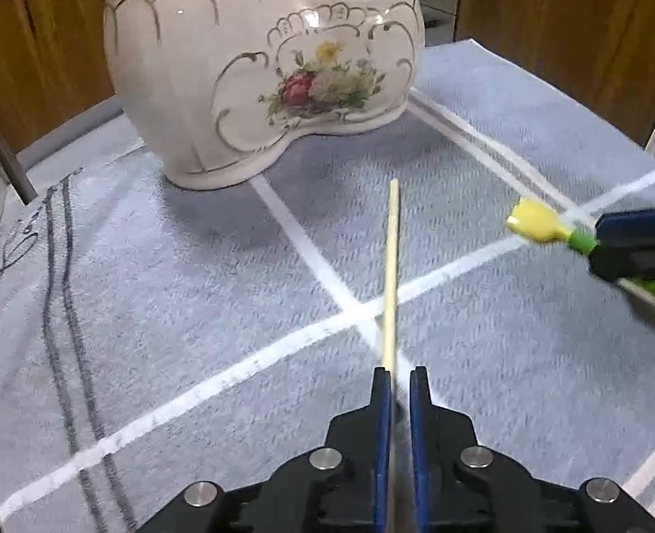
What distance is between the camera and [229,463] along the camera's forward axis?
12.1 cm

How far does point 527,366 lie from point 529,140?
0.15 m

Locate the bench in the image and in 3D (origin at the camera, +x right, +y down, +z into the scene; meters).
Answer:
(531, 353), at (0.076, 0.032, 0.133)

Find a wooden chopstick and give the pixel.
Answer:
(391, 274)

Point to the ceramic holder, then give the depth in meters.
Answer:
(264, 53), 0.156 meters

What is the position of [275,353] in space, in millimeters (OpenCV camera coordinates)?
(-20, 32, 145)

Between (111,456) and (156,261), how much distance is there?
91 millimetres

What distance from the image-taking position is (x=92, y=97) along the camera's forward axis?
1242 millimetres

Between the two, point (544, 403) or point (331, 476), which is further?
point (544, 403)

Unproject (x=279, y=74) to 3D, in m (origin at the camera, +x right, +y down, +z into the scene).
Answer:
(-0.025, -0.089, 0.171)

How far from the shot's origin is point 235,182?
208 mm

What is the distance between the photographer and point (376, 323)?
14.9cm

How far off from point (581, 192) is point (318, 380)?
6.70 inches

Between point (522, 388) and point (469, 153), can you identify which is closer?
point (522, 388)

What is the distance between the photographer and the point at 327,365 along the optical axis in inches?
5.53

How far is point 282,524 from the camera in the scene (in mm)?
59

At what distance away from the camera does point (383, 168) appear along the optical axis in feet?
0.68

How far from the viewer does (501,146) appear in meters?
0.21

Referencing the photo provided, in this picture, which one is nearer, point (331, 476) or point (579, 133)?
point (331, 476)

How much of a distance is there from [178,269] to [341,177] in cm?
9.3
